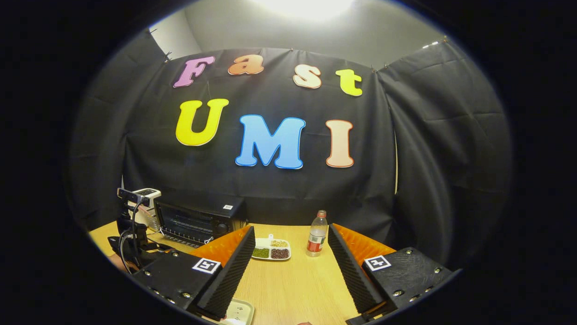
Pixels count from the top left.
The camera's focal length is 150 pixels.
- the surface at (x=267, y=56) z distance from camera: 75.5 centimeters
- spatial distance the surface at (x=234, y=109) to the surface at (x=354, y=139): 67.1 centimeters
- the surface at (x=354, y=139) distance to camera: 76.3 centimeters
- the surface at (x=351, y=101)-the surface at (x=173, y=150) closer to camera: The surface at (x=173, y=150)
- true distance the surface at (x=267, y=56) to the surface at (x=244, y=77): 26.9 centimeters
